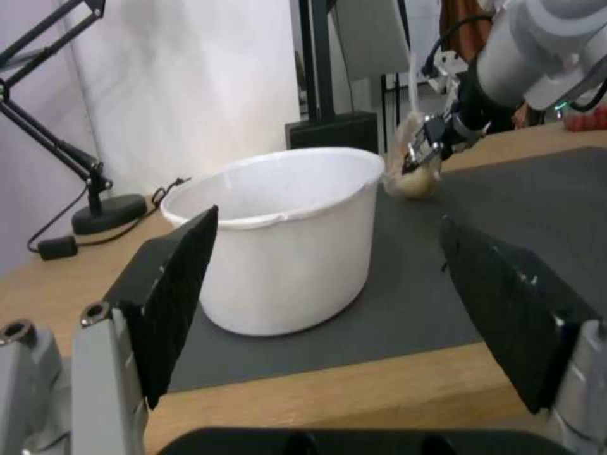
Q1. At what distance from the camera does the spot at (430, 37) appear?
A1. ~268.3 cm.

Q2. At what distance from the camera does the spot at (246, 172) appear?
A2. ~42.2 cm.

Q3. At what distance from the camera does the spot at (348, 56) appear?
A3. ~198.5 cm.

